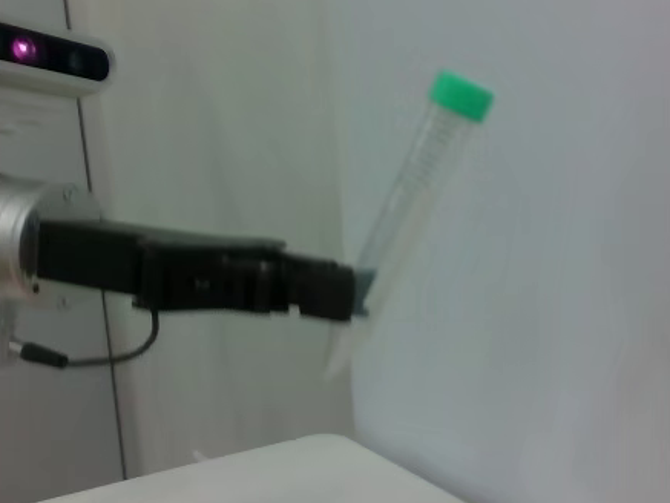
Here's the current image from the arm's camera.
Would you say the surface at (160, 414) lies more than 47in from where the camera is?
yes
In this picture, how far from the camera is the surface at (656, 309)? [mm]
555
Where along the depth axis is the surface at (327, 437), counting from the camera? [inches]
36.8
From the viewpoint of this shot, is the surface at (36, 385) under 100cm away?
no
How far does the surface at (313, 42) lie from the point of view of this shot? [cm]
110.5
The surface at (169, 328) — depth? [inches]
67.3
